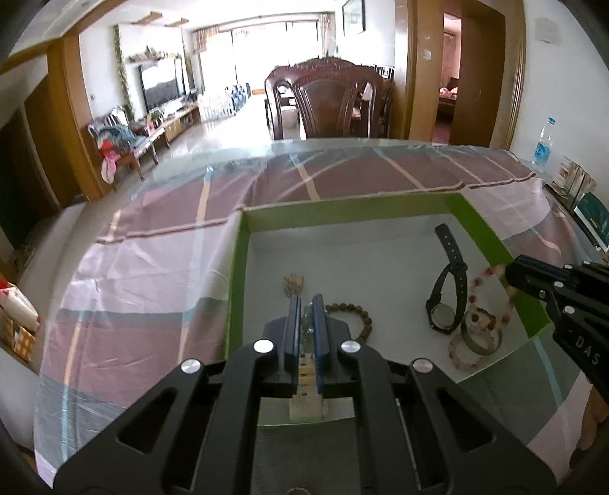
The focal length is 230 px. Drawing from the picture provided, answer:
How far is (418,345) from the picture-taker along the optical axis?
19.9 cm

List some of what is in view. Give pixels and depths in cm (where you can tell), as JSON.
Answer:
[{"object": "small pale trinket", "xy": [292, 283], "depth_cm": 25.2}, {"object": "metal bangle", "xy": [481, 335]}, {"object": "black watch", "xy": [444, 293]}, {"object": "green box", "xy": [490, 233], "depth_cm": 20.9}, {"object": "red-and-white bead bracelet", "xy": [490, 301]}, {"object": "brown bead bracelet", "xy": [358, 314]}]

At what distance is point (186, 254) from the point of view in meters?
0.305

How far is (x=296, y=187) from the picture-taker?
1.350 feet

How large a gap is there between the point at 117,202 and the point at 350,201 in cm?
273.9

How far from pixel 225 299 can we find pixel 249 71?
559.4cm

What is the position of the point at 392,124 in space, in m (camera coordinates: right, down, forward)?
(0.931, -1.247, 2.159)

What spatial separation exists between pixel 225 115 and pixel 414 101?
143.61 inches

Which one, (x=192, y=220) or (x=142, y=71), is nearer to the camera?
(x=192, y=220)

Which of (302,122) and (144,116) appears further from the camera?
(144,116)

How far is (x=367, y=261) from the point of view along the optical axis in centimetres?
28.0

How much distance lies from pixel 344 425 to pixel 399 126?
2.450 meters

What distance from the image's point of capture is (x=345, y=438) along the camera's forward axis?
14.3 cm

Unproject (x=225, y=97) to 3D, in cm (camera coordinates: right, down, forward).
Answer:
(-157.5, -283.5, 378.5)

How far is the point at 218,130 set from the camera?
3.314 metres

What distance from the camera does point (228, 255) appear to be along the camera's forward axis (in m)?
0.278

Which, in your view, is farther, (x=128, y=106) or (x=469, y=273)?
(x=128, y=106)

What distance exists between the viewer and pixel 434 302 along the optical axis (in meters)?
0.217
